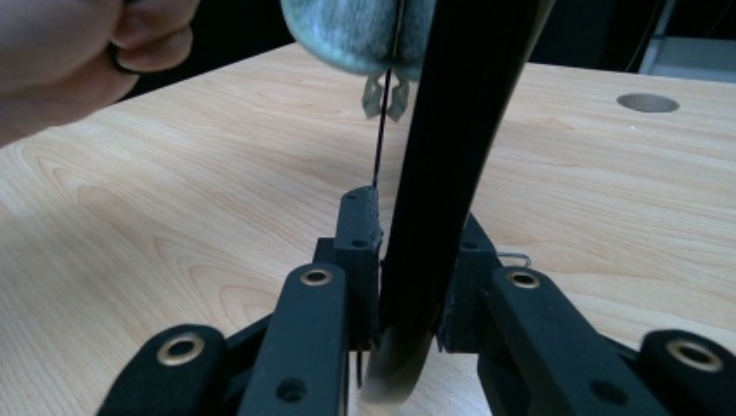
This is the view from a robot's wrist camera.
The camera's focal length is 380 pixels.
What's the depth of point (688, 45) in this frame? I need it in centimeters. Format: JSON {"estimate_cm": 136.1}
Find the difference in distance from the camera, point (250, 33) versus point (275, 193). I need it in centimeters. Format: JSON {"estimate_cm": 100.2}
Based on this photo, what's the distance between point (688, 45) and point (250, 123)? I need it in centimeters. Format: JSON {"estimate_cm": 168.7}
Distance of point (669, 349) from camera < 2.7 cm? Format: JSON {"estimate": false}
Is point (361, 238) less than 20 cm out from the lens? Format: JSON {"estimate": true}
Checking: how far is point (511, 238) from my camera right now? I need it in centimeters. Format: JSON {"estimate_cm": 22.0}
